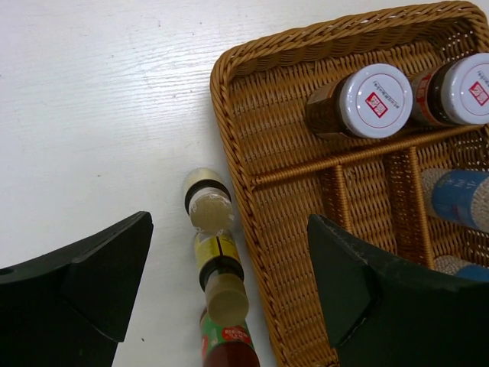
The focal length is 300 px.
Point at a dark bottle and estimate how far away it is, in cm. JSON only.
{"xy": [226, 345], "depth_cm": 27.0}
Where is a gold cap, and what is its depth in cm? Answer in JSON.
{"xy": [226, 298], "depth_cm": 19.7}
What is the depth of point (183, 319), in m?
0.350
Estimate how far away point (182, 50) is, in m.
0.316
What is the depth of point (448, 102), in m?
0.264
